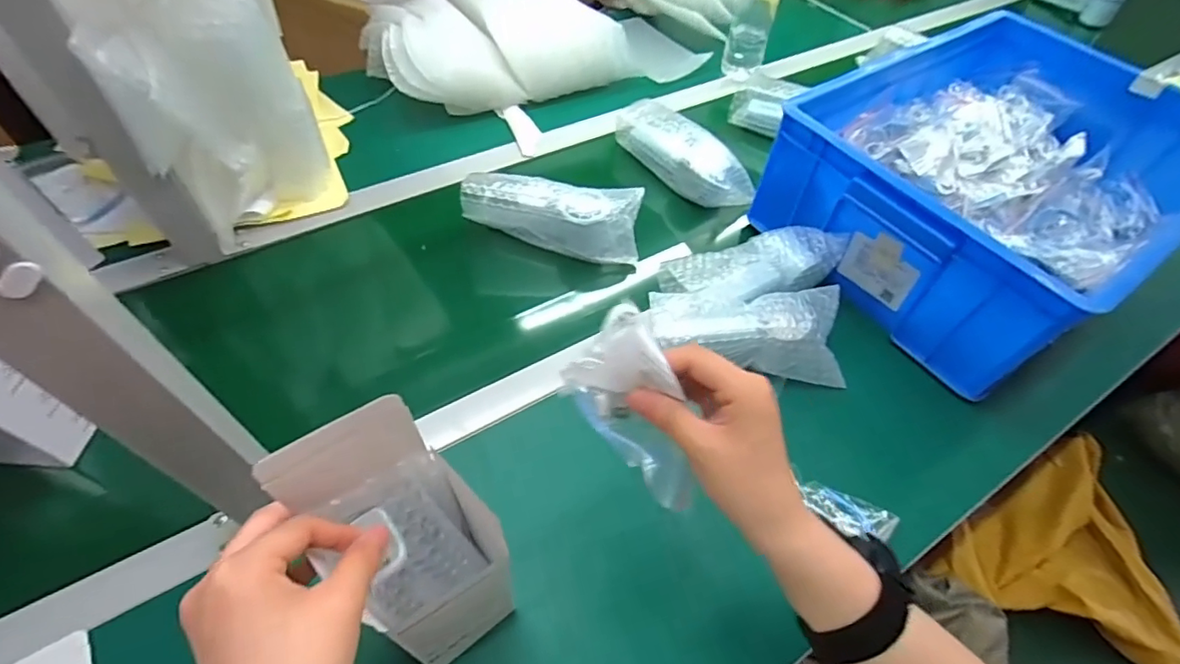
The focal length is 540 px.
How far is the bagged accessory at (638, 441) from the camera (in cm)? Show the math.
Edges: (581, 352), (693, 495)
Actual span ≈ 9.7 cm
Span in the image = sqrt((693 - 581)^2 + (495 - 352)^2) = 182 px
Distance from the camera = focal length * actual span / span in the image = 540 * 9.7 / 182 = 28.8 cm
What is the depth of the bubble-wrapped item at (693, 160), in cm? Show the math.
Edges: (629, 105), (745, 205)
Actual span ≈ 20.7 cm
Span in the image = sqrt((745 - 629)^2 + (205 - 105)^2) = 153 px
Distance from the camera = focal length * actual span / span in the image = 540 * 20.7 / 153 = 73.1 cm
